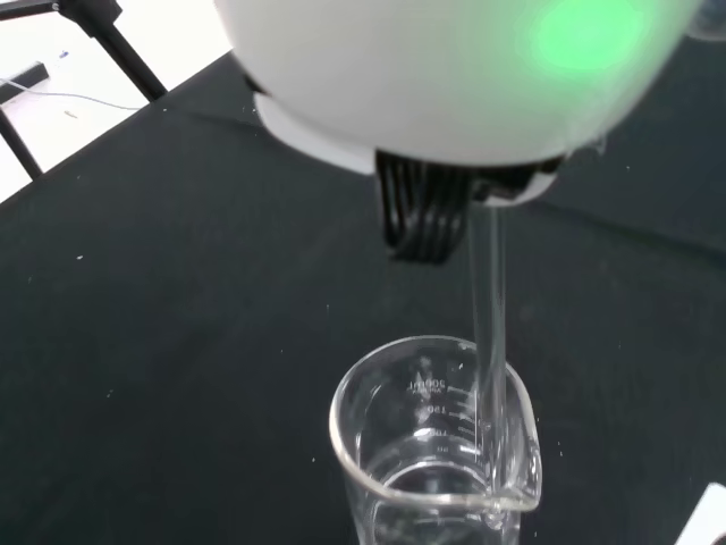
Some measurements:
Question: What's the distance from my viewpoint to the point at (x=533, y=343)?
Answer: Looks like 37.3 cm.

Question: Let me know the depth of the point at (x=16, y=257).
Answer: About 47.6 cm from the camera.

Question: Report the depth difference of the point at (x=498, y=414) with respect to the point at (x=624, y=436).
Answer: -7.6 cm.

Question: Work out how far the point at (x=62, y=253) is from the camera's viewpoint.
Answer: Close to 47.3 cm.

